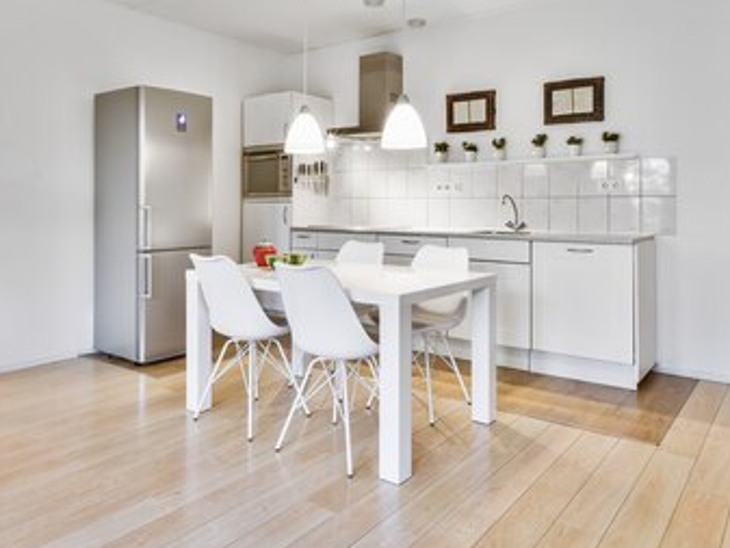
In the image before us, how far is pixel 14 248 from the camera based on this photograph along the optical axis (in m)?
4.00

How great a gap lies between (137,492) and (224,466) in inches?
14.3

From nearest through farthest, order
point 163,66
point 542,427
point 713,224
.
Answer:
point 542,427, point 713,224, point 163,66

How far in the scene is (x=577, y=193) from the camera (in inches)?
173

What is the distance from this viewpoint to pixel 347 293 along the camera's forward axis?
8.63 ft

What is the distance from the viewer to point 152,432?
306 cm

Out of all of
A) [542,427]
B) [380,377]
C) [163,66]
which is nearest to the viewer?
[380,377]

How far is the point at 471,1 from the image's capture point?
4.40 meters

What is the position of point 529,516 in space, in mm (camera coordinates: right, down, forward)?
(574, 839, 2317)

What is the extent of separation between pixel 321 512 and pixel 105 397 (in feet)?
6.02

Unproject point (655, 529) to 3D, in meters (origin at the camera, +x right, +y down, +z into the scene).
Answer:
(0.97, 0.85, 2.24)

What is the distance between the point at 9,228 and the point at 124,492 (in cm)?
234

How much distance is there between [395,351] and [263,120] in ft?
11.0

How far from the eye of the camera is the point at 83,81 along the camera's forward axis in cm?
427

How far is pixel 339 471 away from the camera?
8.71ft

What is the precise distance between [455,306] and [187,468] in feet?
5.49

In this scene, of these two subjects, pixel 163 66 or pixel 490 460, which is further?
pixel 163 66

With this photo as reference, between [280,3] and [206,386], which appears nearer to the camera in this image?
[206,386]

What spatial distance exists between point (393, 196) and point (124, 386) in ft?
8.64

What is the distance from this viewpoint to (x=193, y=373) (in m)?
3.31

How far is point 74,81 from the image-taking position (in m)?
4.21

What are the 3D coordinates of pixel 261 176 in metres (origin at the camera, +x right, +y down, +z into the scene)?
(-0.92, -0.87, 5.40)

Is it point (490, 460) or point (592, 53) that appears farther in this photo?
point (592, 53)
